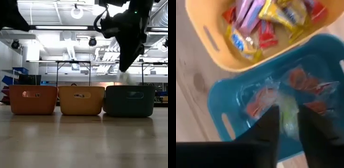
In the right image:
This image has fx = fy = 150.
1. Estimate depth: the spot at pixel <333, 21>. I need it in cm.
14.9
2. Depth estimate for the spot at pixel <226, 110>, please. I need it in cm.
18.7
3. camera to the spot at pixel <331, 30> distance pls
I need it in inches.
7.8
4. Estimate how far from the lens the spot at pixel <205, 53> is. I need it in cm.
22.8
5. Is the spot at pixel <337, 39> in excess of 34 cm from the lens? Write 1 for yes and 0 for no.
0
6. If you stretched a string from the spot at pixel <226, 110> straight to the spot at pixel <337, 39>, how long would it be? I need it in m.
0.146
